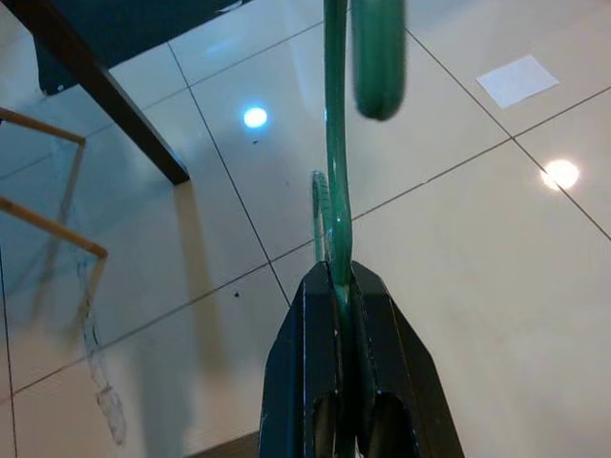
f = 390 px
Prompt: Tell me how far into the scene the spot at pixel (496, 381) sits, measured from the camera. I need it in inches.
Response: 24 in

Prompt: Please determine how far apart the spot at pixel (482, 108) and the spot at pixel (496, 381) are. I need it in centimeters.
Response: 58 cm

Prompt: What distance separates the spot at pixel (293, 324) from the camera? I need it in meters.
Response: 0.08 m

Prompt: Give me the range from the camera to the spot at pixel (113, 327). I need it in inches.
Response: 32 in

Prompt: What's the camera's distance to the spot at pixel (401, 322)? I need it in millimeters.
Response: 78 mm

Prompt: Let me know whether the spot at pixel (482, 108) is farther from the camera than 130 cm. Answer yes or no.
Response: No

